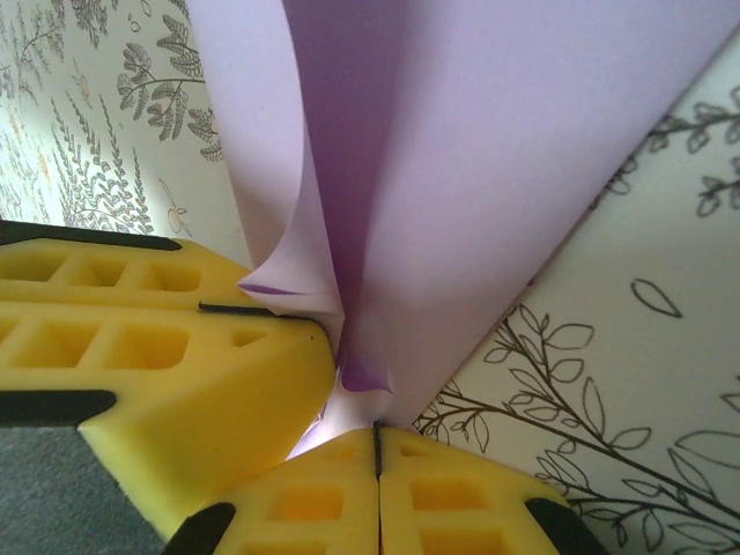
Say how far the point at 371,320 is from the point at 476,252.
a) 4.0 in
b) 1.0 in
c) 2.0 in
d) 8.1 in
b) 1.0 in
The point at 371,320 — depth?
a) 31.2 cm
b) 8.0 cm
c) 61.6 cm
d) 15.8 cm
b) 8.0 cm
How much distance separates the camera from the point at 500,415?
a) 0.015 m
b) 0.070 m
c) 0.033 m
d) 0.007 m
b) 0.070 m
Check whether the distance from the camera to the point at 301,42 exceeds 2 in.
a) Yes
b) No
a) Yes
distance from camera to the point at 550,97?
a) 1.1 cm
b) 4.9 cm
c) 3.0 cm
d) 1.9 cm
b) 4.9 cm
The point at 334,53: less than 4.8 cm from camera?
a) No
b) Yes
a) No
